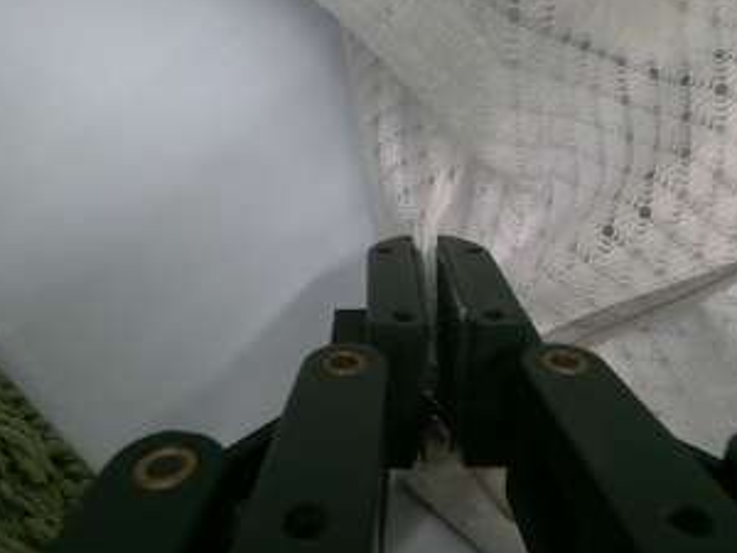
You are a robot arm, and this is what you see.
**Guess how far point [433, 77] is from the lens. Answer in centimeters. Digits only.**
11

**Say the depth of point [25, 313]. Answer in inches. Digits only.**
4

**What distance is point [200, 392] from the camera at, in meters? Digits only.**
0.11

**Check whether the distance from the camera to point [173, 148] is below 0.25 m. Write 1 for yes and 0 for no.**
1

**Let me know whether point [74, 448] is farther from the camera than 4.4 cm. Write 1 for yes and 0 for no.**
1

